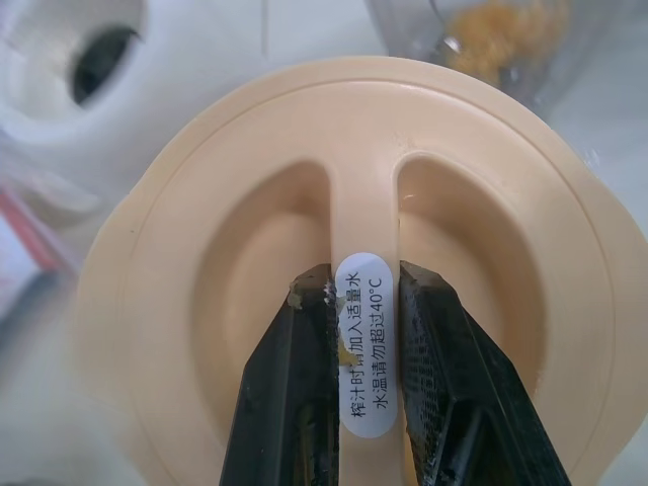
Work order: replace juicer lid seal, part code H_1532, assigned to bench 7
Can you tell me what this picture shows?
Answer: A gripper's two dark jaws are closed around the central bar of a round peach-coloured lid-like object bearing a white oval label, with blurry items on a white surface behind it.
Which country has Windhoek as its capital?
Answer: Namibia
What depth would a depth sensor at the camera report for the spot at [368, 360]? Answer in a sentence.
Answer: The camera is 0.089 meters from the spot at [368, 360].
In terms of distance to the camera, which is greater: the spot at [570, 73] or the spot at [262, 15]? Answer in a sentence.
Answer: The spot at [262, 15] is further away.
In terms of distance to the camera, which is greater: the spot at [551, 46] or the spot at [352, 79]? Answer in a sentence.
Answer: The farther one is the spot at [551, 46].
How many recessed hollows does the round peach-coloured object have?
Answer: Two
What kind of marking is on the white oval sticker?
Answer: Printed black Chinese characters
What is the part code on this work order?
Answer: H_1532
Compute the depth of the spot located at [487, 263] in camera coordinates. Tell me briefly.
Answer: 0.111 meters from the camera.
